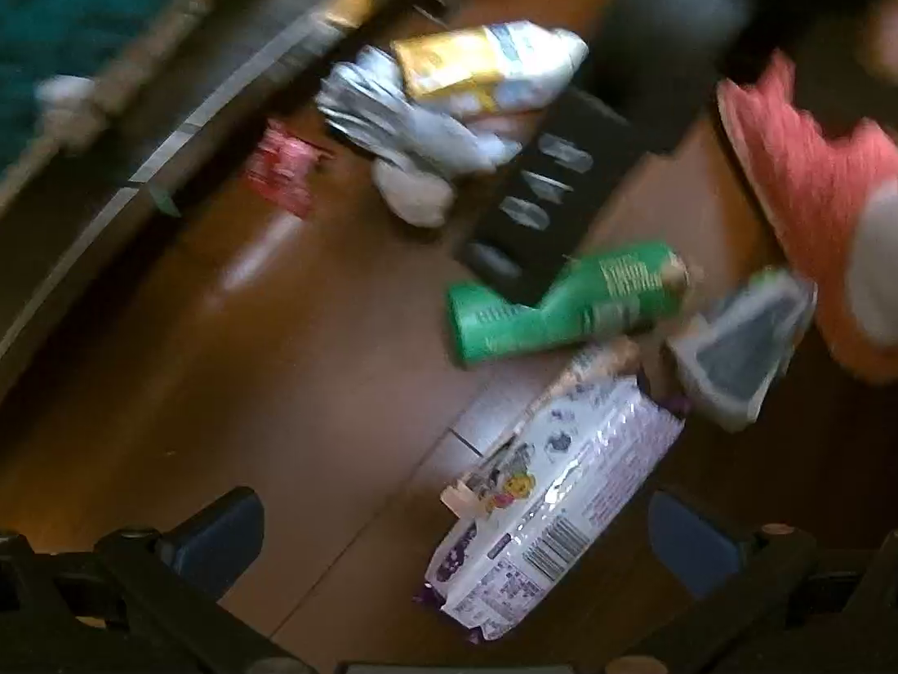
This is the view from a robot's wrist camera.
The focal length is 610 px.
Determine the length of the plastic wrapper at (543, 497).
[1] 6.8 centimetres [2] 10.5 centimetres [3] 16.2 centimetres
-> 3
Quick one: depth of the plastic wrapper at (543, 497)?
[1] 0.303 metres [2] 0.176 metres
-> 1
